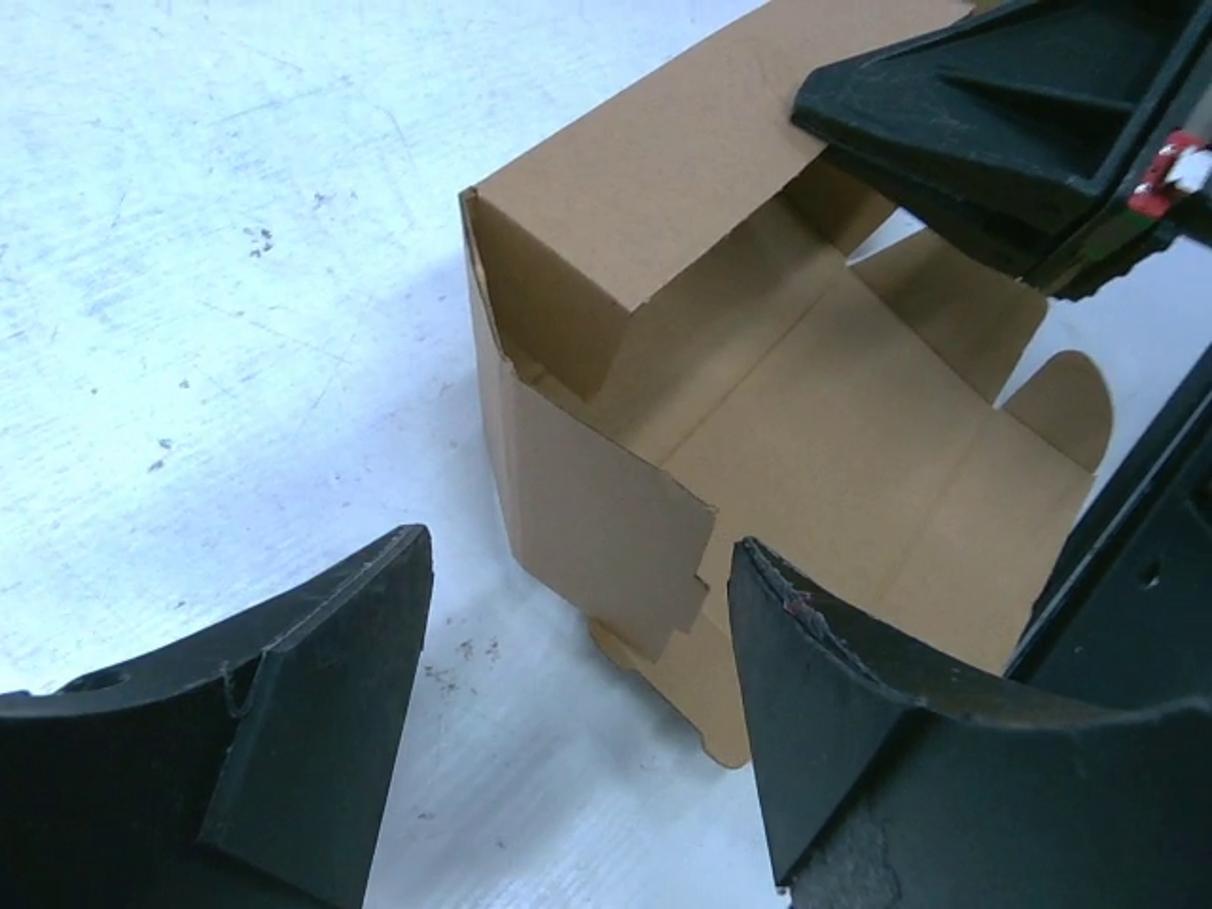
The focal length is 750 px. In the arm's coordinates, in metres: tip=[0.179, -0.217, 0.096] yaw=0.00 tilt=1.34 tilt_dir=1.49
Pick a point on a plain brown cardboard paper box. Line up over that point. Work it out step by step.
Plain brown cardboard paper box: pixel (701, 383)
Where the gripper would land: (496, 632)
Offset right in the picture: about 0.069 m
Offset up in the picture: about 0.096 m
Picture right, in the arm's axes = (cos(yaw), sin(yaw)) = (cos(0.00), sin(0.00)) = (1.000, 0.000)
Picture up, in the arm's axes = (-sin(yaw), cos(yaw)) = (0.000, 1.000)
Move = offset right * picture right + offset up * picture up = 0.069 * (1.000, 0.000) + 0.096 * (0.000, 1.000) = (0.069, 0.096) m
New position = tip + move = (0.179, -0.217) + (0.069, 0.096) = (0.248, -0.121) m
Length of the move = sqrt(0.069^2 + 0.096^2) = 0.118 m
Lined up already (within 0.02 m)? 0.118 >= 0.02, so no
